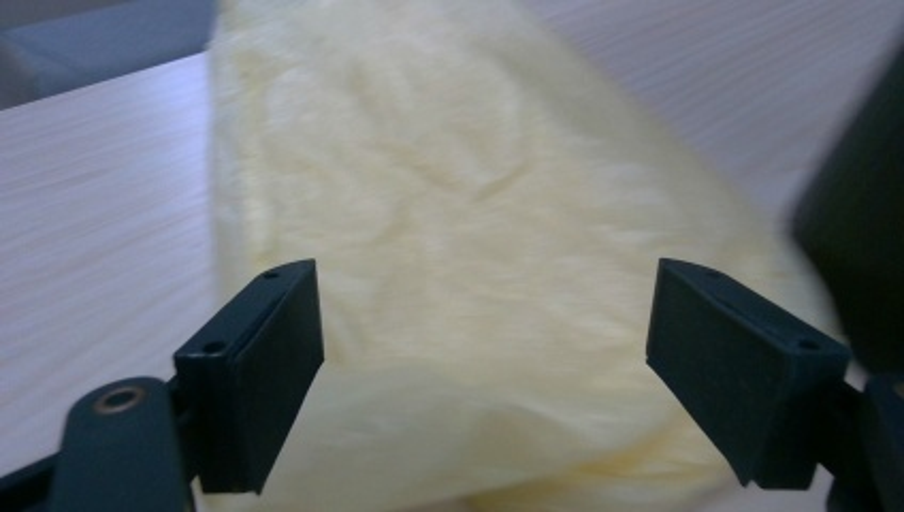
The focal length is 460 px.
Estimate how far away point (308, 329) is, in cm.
9.3
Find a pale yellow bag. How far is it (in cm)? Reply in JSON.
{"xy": [480, 265], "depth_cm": 22.1}
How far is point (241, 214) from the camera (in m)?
0.24
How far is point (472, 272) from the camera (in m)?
0.22
